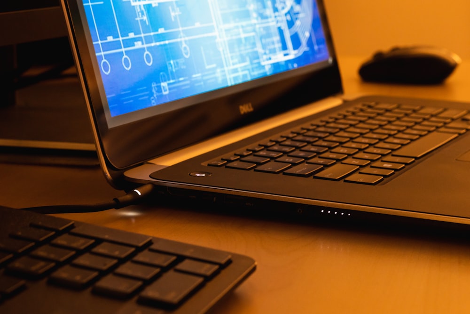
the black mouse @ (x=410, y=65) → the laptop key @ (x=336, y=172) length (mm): 438
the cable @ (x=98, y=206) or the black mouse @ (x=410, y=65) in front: cable
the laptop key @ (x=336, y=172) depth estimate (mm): 479
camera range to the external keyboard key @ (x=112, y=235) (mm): 394
